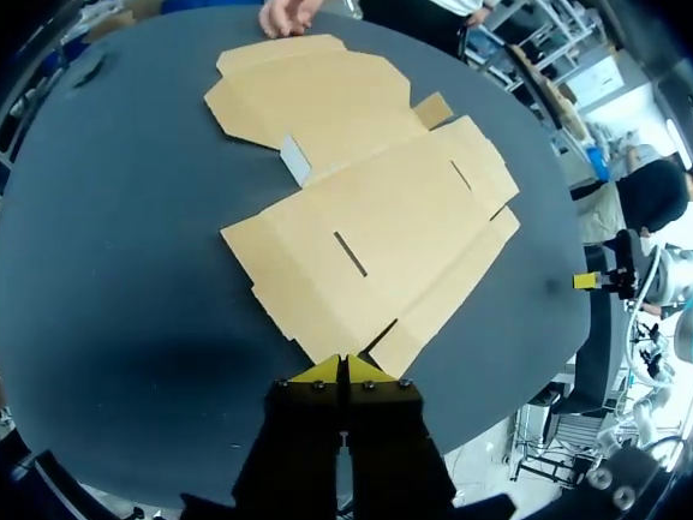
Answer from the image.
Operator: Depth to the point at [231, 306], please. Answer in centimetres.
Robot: 17.2 cm
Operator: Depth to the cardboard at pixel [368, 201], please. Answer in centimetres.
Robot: 23.1 cm
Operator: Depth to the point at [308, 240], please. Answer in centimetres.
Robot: 20.3 cm
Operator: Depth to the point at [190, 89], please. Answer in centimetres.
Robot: 18.9 cm
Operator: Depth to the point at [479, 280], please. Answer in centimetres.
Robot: 26.6 cm
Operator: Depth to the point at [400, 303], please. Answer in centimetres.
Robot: 22.2 cm
